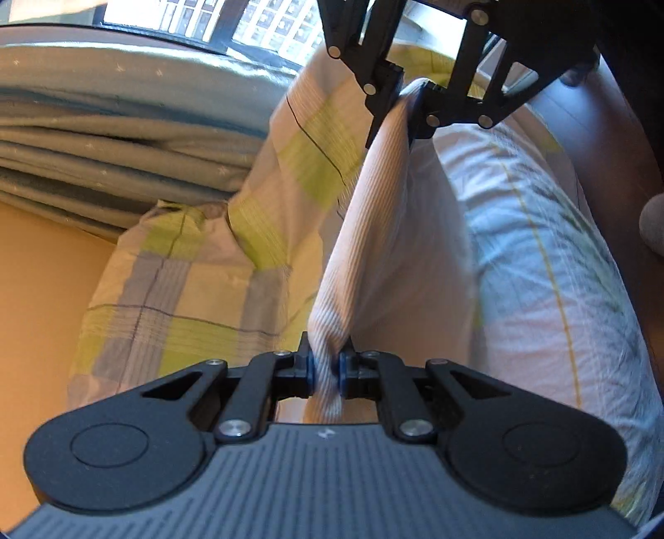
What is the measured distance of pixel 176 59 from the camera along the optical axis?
1.629ft

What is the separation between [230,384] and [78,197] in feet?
3.23

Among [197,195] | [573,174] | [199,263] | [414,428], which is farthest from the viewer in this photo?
[197,195]

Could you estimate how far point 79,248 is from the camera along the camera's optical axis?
83.9 cm

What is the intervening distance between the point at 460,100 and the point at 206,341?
599mm

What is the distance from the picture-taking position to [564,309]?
6.66 inches

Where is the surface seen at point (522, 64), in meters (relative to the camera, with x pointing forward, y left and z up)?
(0.087, -0.080, 0.081)

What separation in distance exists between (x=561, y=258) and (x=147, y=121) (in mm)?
769

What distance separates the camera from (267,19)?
173.6 cm

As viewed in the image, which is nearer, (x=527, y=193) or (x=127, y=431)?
(x=127, y=431)

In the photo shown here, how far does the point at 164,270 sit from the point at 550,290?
2.295 feet

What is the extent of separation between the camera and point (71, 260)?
0.80 meters

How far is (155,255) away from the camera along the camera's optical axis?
2.150 ft

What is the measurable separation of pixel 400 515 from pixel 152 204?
0.94m

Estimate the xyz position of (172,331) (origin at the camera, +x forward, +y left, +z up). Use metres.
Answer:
(0.564, 0.310, -0.134)

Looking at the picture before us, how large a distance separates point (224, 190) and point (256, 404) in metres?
0.73

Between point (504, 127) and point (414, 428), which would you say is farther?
point (504, 127)

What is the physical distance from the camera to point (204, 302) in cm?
63.2

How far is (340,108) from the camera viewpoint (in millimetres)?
471

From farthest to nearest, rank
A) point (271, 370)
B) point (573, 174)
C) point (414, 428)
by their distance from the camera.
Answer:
1. point (573, 174)
2. point (271, 370)
3. point (414, 428)

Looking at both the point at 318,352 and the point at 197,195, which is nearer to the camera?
the point at 318,352

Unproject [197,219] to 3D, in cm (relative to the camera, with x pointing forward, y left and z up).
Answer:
(73.6, 32.7, 11.4)

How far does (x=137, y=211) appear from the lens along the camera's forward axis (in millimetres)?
796
